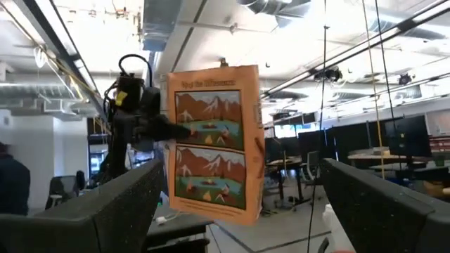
How far from the tips of my gripper is the cardboard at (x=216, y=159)? I need it in cm.
34.6 centimeters
